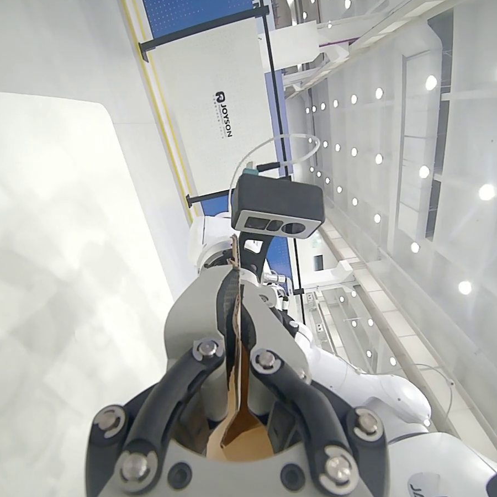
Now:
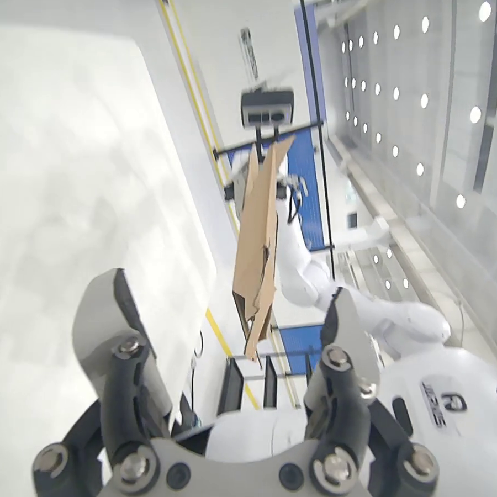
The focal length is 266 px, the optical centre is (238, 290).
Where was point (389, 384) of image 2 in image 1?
hidden
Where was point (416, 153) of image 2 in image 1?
[373, 204]
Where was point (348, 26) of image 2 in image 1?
[311, 92]
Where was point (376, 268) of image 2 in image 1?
[343, 308]
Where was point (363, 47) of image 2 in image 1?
[325, 110]
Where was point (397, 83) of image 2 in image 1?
[355, 143]
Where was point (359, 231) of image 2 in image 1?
[325, 272]
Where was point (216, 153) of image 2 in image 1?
[190, 200]
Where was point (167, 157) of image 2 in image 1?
[134, 223]
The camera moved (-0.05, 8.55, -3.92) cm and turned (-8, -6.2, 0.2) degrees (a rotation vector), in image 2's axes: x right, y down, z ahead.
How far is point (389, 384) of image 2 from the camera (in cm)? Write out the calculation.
In image 1: hidden, so can't triangulate
Depth by eye ≈ 47.1 cm
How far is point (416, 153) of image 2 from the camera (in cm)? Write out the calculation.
In image 1: (373, 204)
Lens distortion: too large to triangulate
Depth by eye ≈ 506.5 cm
